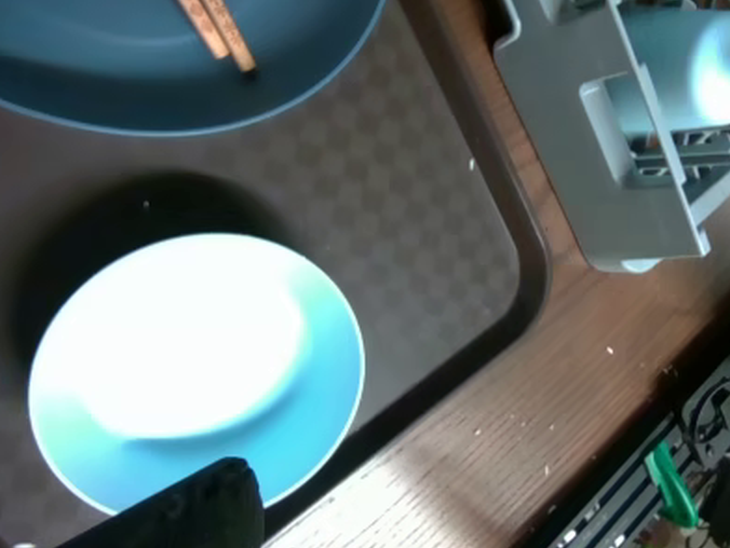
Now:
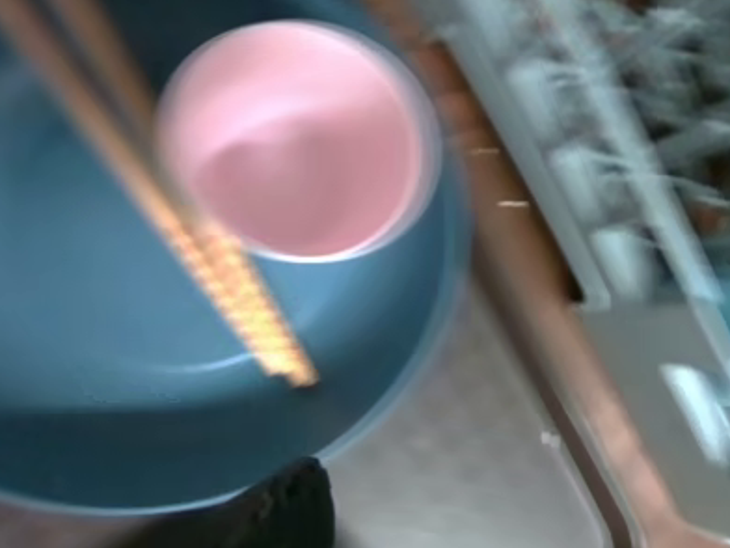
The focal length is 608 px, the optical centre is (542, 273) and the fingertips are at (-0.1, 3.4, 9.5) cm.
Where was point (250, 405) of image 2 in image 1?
[196, 82]
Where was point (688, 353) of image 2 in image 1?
[599, 65]
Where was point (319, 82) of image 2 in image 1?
out of view
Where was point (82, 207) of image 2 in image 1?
out of view
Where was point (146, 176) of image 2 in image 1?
out of view
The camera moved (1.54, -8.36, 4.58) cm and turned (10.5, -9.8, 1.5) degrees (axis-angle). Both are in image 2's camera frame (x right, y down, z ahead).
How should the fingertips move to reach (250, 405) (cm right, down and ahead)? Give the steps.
Same point in image 1: (196, 82)
Lens distortion: small
Without the rotation = (196, 82) rotated by (-10.5, 9.8, -1.5) degrees = (329, 215)
Shift in y = 215 - 405 = -190 px
Pixels from centre = 215 - 273 = -58 px
Depth = (focal length * move down - pixels from centre * move ahead) / shift = (608 * (-8.36) - (-58) * 4.58) / (-190) = (-5082.88 - (-265.64)) / (-190) = -4817.24 / (-190) = 25.4 cm
Right of the camera ≈ -12.3 cm
Down from the camera ≈ 5.5 cm
Offset = (right, down, depth) - fingertips = (-12.3, 5.5, 25.4) - (-0.1, 3.4, 9.5) = (-12.2, 2.1, 15.9) cm
If I closed now, would that point be between the fingertips? no
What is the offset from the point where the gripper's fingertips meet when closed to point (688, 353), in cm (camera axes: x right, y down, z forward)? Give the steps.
Same point in image 1: (599, 65)
Lens distortion: small
Without the rotation = (599, 65) rotated by (-10.5, 9.8, -1.5) degrees = (698, 177)
Shift in y = 177 - 353 = -176 px
Pixels from centre = 177 - 273 = -96 px
Depth = (focal length * move down - pixels from centre * move ahead) / shift = (608 * (-8.36) - (-96) * 4.58) / (-176) = (-5082.88 - (-439.68)) / (-176) = -4643.2 / (-176) = 26.4 cm
Right of the camera = (x - centre x) * depth / focal length = (688 - 542) * 26.4 / 608 = 6.3 cm
Down from the camera = (y - centre y) * depth / focal length = (353 - 273) * 26.4 / 608 = 3.5 cm
Offset = (right, down, depth) - fingertips = (6.3, 3.5, 26.4) - (-0.1, 3.4, 9.5) = (6.4, 0.1, 16.9) cm
If I closed now, would that point be between the fingertips? no
